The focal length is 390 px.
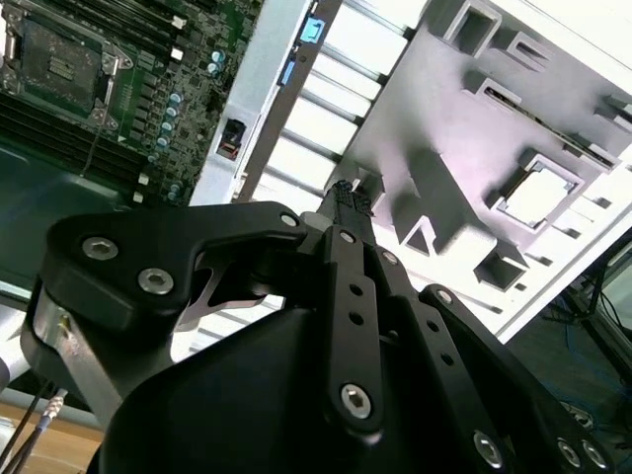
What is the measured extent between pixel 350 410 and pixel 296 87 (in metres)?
0.299

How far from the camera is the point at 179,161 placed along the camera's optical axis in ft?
1.155

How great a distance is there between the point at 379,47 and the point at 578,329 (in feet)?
5.573

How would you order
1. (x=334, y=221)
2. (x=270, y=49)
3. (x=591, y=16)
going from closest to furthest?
1. (x=334, y=221)
2. (x=270, y=49)
3. (x=591, y=16)

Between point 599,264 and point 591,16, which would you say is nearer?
point 591,16

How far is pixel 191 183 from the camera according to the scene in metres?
0.363

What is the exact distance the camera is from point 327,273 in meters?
0.097

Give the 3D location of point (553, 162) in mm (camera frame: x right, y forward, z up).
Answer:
(211, 342, 64)

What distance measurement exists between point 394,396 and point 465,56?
0.311 m

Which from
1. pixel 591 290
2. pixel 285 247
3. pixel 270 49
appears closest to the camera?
pixel 285 247

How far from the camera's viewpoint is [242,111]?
0.585 ft

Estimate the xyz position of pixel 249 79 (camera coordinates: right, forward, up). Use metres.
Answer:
(-0.028, 0.171, 0.068)

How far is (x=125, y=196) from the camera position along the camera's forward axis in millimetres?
368

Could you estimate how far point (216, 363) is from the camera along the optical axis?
0.066 metres

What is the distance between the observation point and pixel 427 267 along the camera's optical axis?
43.1 cm

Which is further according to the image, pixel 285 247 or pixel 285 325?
pixel 285 247

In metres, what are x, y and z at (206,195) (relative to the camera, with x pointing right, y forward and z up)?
(-0.055, 0.202, 0.021)

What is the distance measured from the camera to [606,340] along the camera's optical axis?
3.364ft

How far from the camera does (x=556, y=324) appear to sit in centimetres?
155.6

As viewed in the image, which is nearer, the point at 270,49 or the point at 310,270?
the point at 310,270

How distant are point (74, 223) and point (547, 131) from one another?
0.375 m

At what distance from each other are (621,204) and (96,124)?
497 mm

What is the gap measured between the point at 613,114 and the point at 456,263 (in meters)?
0.200
